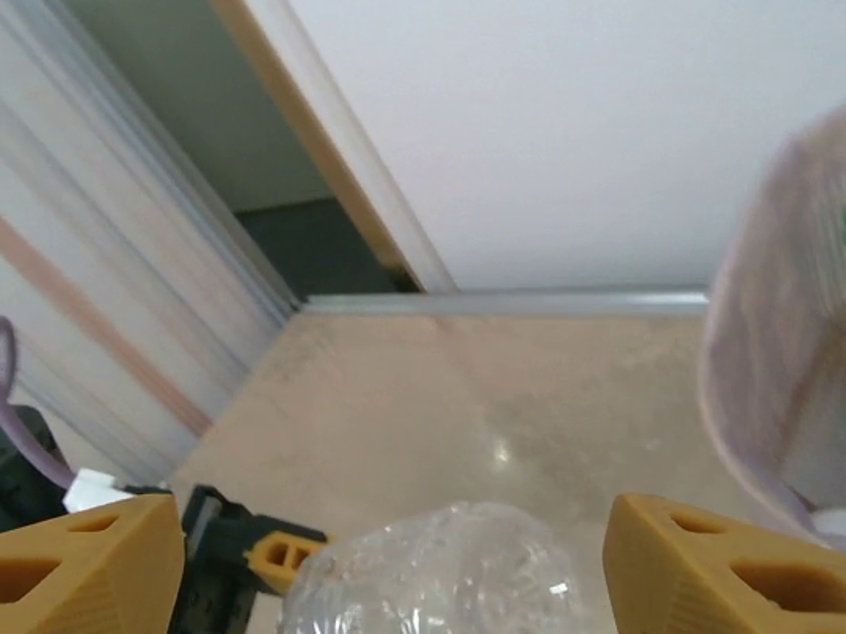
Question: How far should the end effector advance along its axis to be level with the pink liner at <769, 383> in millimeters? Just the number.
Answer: 160

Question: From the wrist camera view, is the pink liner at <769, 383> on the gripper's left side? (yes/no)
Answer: no

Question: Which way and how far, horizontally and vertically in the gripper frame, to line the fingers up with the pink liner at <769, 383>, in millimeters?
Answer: right by 166, down by 83

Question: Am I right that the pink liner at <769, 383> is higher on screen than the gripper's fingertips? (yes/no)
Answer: yes

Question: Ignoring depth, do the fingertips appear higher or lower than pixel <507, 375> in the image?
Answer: lower

